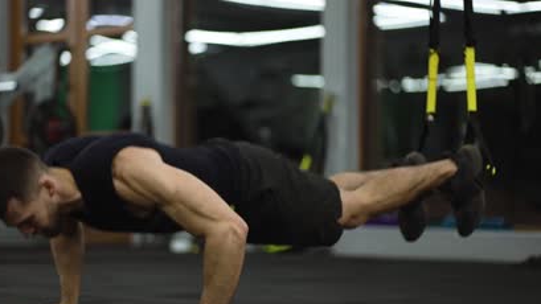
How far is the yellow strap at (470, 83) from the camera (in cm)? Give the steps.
Edge pixels: (469, 47), (472, 112)
Actual size ≈ 20.3 cm
Size in pixels = sqrt((472 - 469)^2 + (112 - 47)^2) = 65 px
Focal length ≈ 960 px
Depth = focal length * actual size / size in pixels = 960 * 20.3 / 65 = 299.8 cm
